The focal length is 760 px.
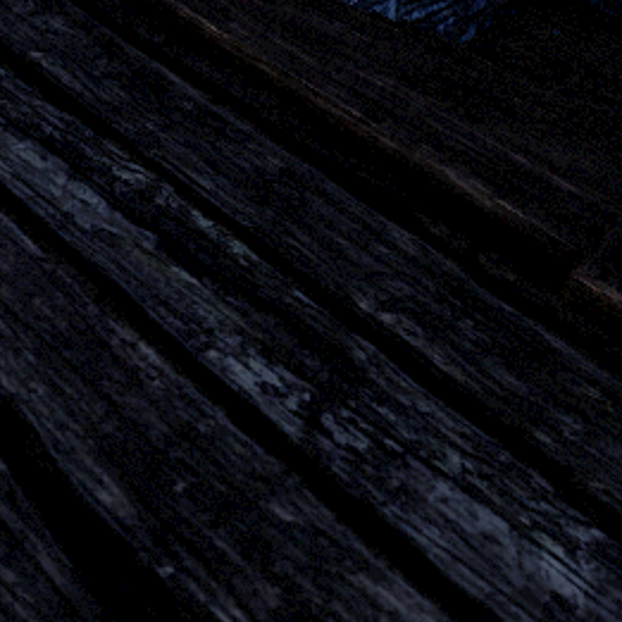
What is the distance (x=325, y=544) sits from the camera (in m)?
0.84

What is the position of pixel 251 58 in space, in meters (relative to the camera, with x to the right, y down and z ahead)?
(-0.10, -0.44, 1.26)

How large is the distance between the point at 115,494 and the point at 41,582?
10cm

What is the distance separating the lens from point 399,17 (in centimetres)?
436

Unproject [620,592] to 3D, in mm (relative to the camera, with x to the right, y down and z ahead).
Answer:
(322, 277, 834)

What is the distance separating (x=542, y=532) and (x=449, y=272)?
1.17 feet

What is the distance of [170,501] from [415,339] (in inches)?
13.6

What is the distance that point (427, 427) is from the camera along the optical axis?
93 cm

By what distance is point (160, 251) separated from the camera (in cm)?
104

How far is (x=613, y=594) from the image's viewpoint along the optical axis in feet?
2.73

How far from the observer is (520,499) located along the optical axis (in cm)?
88

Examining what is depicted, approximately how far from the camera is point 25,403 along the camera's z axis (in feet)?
2.94

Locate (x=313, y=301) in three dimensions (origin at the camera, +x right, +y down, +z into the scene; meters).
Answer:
(0.01, -0.02, 1.01)

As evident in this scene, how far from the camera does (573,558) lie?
0.85 m

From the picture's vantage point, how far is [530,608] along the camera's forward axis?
0.82 meters

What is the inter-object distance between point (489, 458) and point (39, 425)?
1.62 feet
